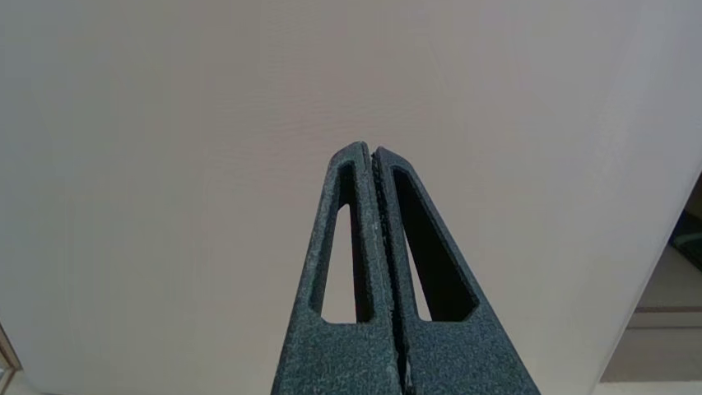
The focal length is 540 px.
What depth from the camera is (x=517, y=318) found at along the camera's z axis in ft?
2.42

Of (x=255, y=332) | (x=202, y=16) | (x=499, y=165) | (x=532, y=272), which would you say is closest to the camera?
(x=202, y=16)

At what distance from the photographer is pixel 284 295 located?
2.450 ft

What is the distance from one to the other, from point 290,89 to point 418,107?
135mm

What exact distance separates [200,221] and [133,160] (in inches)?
4.46

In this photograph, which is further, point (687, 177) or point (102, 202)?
point (102, 202)

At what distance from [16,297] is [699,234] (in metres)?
1.42

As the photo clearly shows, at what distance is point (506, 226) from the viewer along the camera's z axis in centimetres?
65.1

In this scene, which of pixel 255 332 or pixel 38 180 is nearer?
pixel 38 180

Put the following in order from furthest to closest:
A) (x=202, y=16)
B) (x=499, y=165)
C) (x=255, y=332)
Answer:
(x=255, y=332) > (x=499, y=165) > (x=202, y=16)

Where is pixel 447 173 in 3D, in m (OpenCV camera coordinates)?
(0.106, -0.027, 0.613)

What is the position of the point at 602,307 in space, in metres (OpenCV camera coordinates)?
(0.319, 0.140, 0.711)

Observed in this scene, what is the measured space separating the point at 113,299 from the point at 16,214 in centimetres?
18.6

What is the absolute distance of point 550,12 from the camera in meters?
0.50

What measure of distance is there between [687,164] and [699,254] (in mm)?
820

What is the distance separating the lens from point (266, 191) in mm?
651

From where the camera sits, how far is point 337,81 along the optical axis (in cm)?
55.8

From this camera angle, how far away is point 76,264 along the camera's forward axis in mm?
761

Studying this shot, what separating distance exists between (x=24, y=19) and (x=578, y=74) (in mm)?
567

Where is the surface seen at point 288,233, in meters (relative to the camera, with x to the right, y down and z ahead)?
(-0.082, 0.046, 0.688)

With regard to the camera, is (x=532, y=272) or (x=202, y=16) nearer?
(x=202, y=16)

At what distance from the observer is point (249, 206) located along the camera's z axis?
668mm

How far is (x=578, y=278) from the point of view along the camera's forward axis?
0.69 meters
